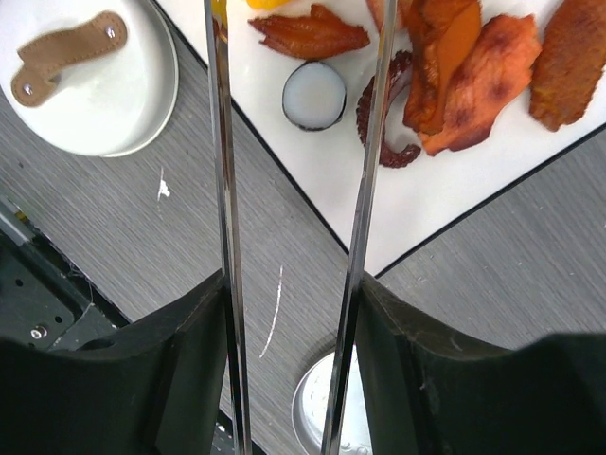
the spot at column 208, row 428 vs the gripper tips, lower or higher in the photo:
lower
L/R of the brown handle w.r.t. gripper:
left
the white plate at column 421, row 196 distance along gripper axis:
3 inches
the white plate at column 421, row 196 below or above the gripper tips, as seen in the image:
above
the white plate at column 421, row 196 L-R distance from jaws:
3 inches right
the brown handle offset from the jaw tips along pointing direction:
5 inches
